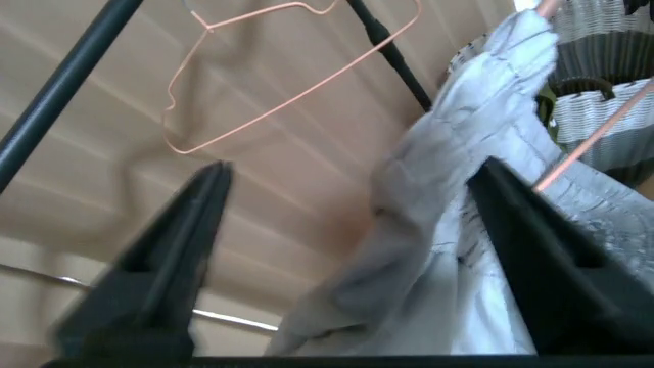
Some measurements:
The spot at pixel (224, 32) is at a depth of 58.7 cm.
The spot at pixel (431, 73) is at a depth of 95.9 cm.
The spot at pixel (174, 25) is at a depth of 52.3 cm.
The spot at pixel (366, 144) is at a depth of 86.6 cm.
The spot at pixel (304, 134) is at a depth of 72.6 cm.
